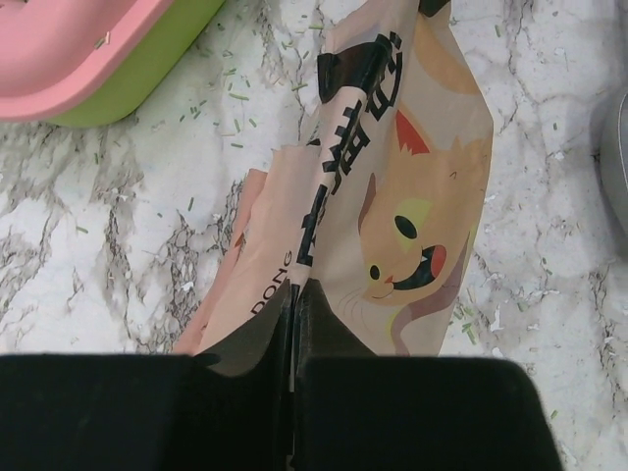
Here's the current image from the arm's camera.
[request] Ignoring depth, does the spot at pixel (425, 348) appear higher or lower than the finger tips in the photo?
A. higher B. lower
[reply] B. lower
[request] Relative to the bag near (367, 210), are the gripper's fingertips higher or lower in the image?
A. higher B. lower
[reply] B. lower
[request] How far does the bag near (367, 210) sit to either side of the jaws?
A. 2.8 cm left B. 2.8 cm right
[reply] B. 2.8 cm right
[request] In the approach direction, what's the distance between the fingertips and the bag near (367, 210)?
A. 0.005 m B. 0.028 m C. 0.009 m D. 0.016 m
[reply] B. 0.028 m
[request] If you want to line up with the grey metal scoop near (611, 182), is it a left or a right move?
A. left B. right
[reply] B. right
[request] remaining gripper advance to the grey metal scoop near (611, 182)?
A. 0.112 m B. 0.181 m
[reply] A. 0.112 m
